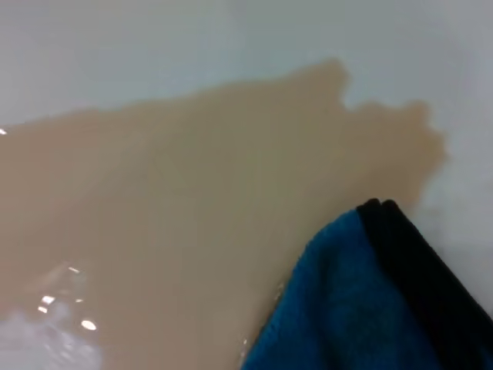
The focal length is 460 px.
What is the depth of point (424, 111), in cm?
21.1
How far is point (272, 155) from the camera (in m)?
0.207
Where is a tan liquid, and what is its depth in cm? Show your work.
Position in the image: (189, 202)
Endpoints: (195, 95), (244, 338)
Span in pixels = √((244 − 195)² + (338 − 95)²) = 248 px
Physical span ≈ 10.8 cm
Depth = focal length × physical span / span in pixels = 460 × 10.8 / 248 = 20.0 cm
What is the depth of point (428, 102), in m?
0.212
